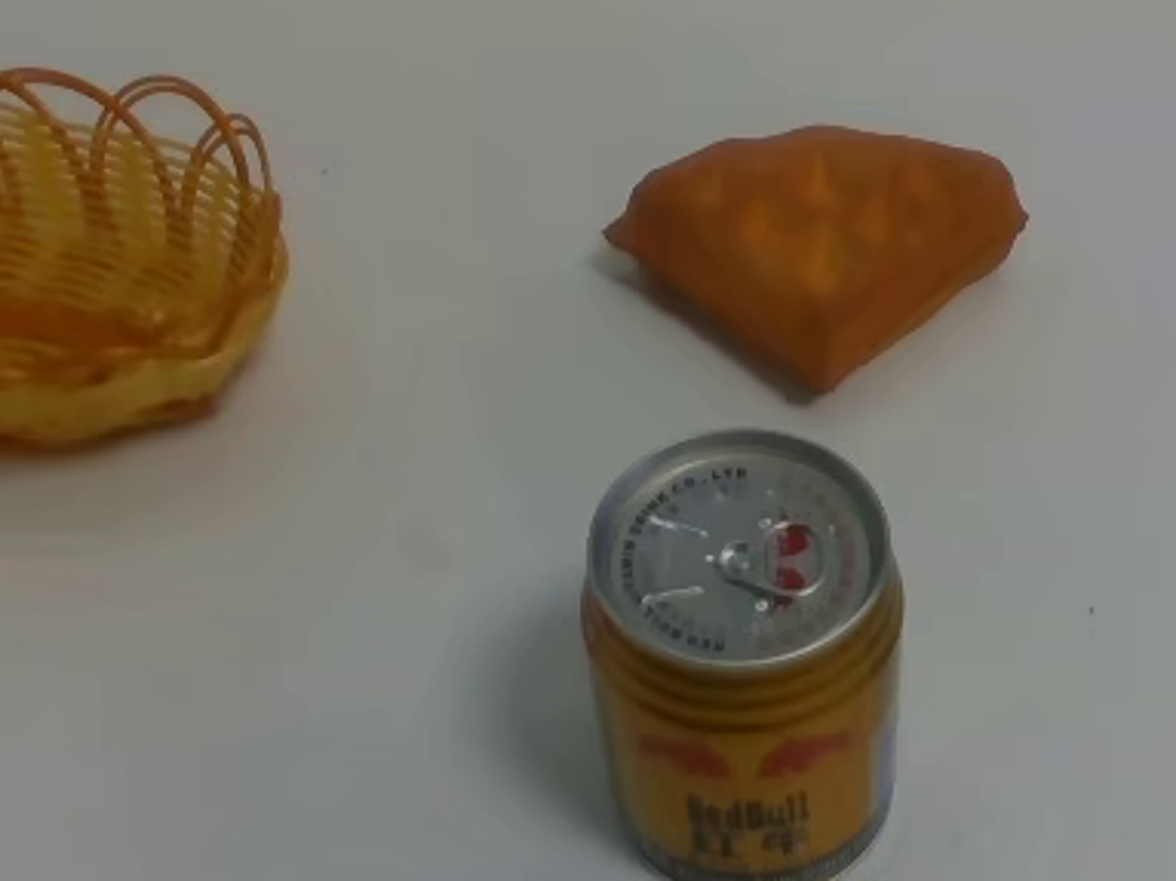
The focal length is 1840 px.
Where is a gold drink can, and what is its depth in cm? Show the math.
Pixel: (741, 661)
Edges: (591, 666), (898, 666)
Size in pixels = 898 − 591 = 307 px
True size ≈ 6.1 cm
Depth = focal length × true size / size in pixels = 1840 × 6.1 / 307 = 36.6 cm
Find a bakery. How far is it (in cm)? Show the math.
Pixel: (818, 247)
Edges: (694, 318), (926, 141)
Size in pixels = √((926 − 694)² + (318 − 141)²) = 292 px
True size ≈ 8.0 cm
Depth = focal length × true size / size in pixels = 1840 × 8.0 / 292 = 50.4 cm
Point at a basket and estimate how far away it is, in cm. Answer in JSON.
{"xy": [35, 357], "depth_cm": 49.8}
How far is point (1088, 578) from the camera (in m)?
0.462
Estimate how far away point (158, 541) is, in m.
0.474
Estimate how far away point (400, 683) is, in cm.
44.5
